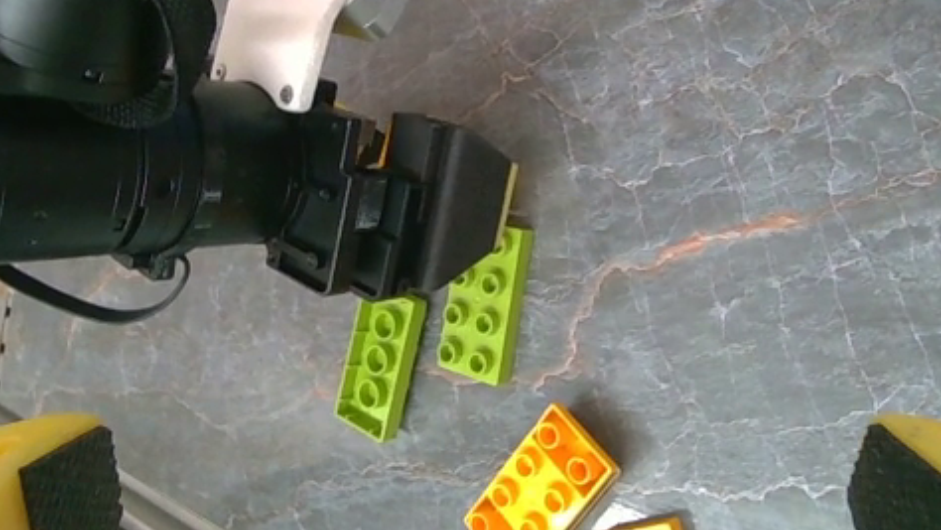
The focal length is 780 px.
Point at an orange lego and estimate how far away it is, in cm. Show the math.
Location: (558, 471)
Edges: (504, 468), (573, 527)
Span in pixels = √((573 − 504)² + (527 − 468)²) = 91 px
Real span ≈ 3.2 cm
Depth = focal length × real span ÷ span in pixels = 780 × 3.2 ÷ 91 = 27.4 cm
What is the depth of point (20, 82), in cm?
17.5
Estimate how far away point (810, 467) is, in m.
0.246
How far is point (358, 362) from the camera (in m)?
0.355
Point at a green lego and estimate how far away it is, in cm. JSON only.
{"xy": [483, 304], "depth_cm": 31.8}
